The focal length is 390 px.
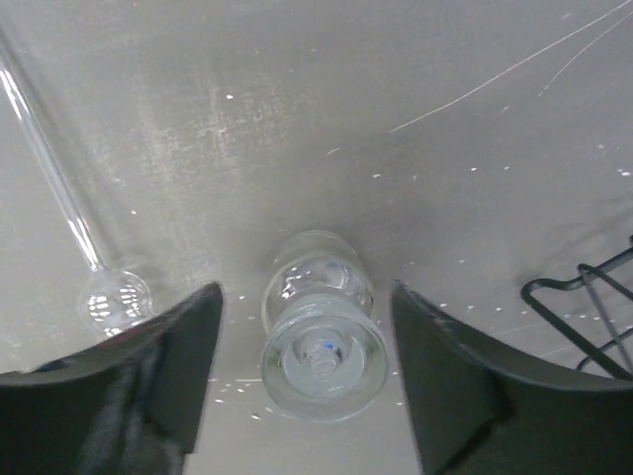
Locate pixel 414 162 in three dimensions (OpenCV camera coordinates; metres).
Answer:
(0.048, -0.038, 0.188)

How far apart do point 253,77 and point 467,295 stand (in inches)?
6.01

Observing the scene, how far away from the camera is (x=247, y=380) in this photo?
0.697ft

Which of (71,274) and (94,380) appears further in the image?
(71,274)

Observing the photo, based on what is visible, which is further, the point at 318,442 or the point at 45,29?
the point at 318,442

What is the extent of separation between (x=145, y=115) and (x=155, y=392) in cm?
13.9

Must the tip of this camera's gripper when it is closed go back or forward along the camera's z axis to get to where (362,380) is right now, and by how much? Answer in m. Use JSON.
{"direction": "back", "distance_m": 0.031}

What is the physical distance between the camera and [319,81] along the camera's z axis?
0.178 metres

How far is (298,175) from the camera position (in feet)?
0.617

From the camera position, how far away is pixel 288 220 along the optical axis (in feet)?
0.633

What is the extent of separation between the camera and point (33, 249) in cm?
19.2

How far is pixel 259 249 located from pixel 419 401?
0.112m

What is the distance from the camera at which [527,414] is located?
5.5cm

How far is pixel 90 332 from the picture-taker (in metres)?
0.203

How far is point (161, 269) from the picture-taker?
197mm

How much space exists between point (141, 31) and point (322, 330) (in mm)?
155

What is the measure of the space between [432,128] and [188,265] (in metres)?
0.138

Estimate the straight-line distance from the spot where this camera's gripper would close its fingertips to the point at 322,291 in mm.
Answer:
18

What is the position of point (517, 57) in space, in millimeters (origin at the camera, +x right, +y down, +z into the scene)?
(94, -85, 179)

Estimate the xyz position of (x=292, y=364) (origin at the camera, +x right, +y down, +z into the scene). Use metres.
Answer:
(-0.007, 0.037, 0.115)

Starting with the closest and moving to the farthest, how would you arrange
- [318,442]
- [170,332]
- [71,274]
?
1. [170,332]
2. [71,274]
3. [318,442]

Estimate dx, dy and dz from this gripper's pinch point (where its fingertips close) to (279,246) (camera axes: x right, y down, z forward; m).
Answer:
(-0.015, -0.017, 0.047)

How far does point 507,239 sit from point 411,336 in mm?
110

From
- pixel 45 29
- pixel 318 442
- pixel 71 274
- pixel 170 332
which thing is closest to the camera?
pixel 170 332

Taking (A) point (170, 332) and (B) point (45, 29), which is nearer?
(A) point (170, 332)

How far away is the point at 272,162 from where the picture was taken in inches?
7.33

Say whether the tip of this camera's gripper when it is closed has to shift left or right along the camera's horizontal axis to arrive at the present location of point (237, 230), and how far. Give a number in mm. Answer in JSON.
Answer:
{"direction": "left", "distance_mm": 35}
